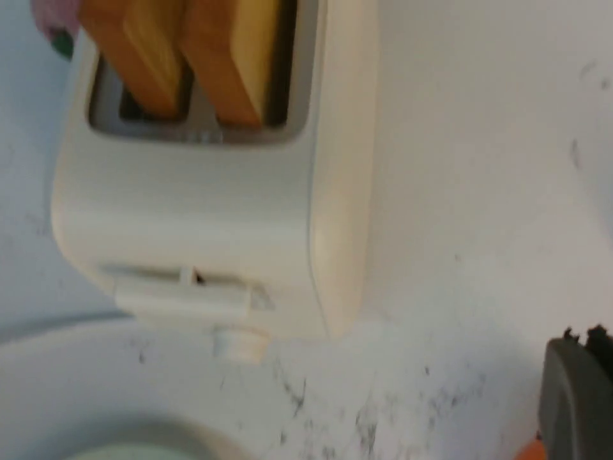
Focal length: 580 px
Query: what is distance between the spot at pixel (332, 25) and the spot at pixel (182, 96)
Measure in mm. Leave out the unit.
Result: 74
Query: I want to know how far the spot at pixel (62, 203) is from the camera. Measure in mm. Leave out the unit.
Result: 252
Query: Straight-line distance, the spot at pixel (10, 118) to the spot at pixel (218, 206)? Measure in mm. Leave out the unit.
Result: 313
